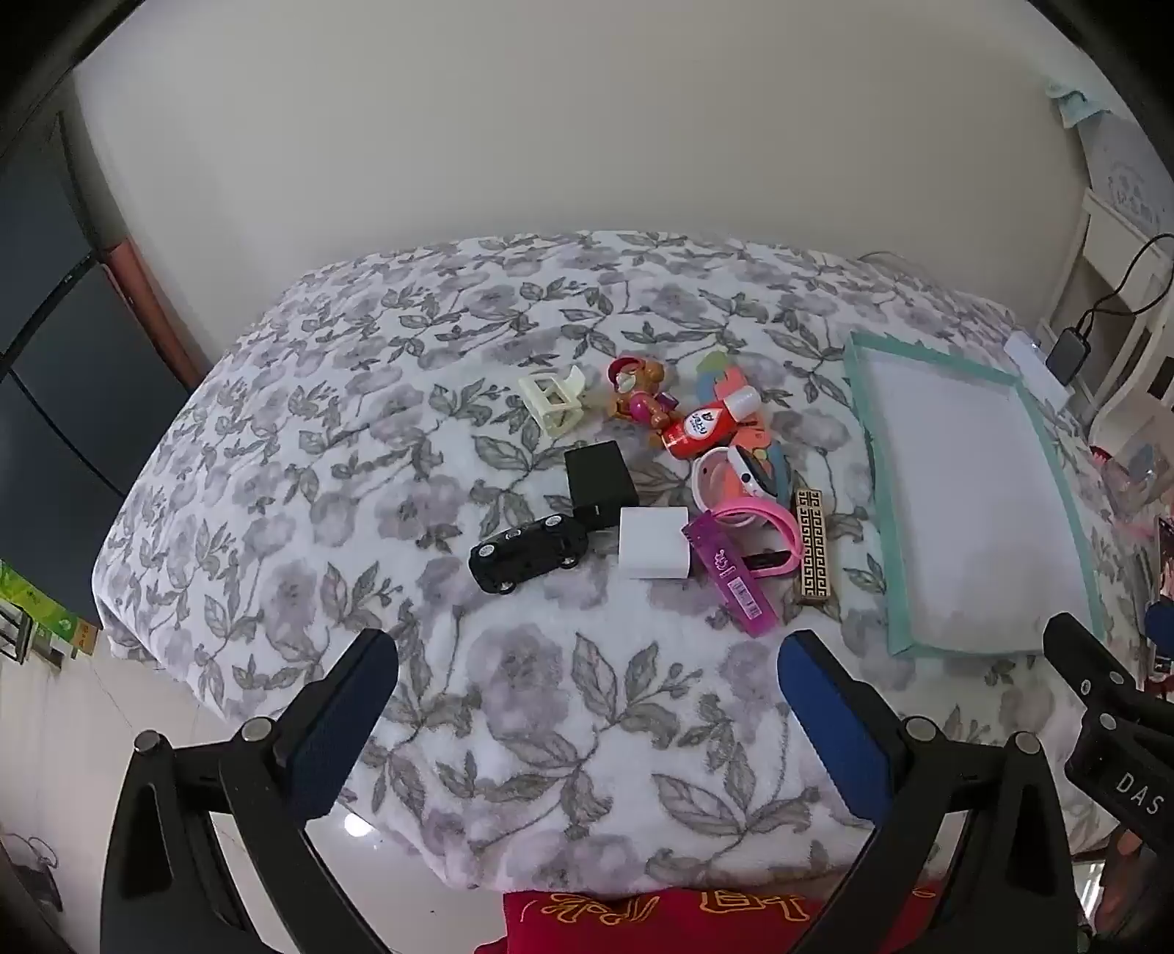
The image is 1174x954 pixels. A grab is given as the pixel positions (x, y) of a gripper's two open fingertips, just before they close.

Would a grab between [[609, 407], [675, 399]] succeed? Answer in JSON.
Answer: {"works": false, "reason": "blocked"}

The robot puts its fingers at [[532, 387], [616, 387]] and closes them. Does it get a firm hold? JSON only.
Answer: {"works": false, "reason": "finger_hits_object"}

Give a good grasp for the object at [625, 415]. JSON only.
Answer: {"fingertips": [[597, 441], [674, 379]]}

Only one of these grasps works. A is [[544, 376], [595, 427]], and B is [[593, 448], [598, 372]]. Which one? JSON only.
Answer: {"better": "A", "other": "slips"}

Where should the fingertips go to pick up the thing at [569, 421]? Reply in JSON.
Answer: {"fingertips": [[514, 415], [600, 395]]}

